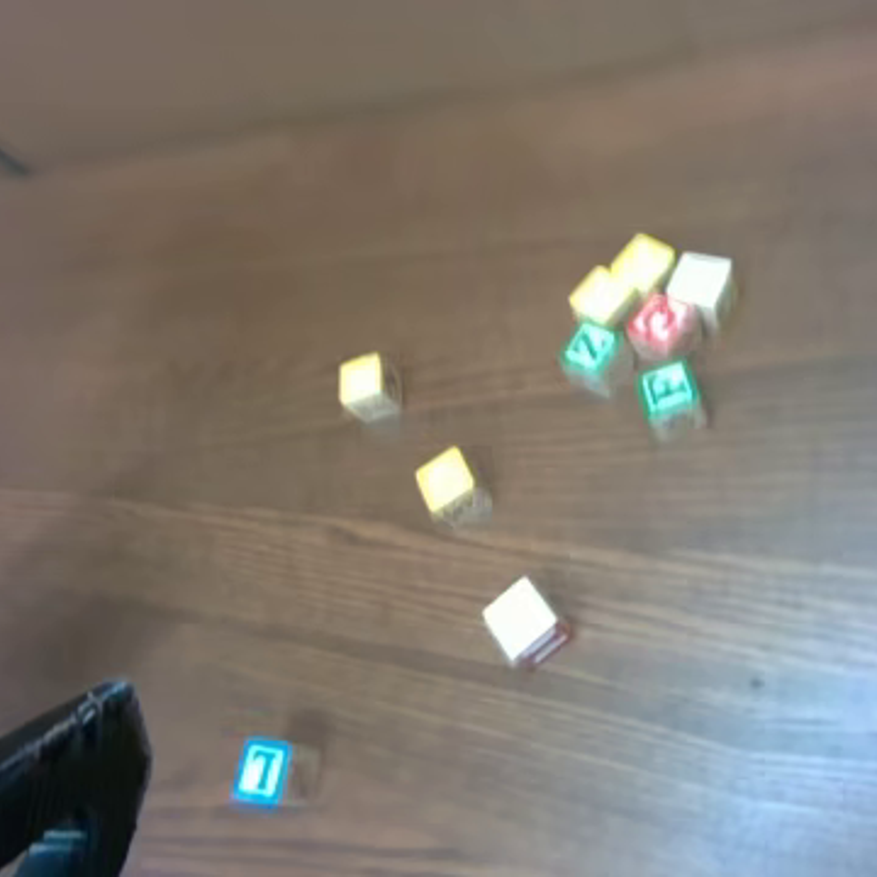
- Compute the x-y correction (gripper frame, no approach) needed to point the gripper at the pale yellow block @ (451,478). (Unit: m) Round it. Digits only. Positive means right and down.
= -0.04, 0.14
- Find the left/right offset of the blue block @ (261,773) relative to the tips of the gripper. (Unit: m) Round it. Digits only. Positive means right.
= -0.14
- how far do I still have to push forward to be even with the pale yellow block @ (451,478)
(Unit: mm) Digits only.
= 334
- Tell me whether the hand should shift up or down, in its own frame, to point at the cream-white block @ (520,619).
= down
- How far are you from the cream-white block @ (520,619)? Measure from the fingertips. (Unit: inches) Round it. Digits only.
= 12
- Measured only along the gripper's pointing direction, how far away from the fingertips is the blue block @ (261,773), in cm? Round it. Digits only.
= 23
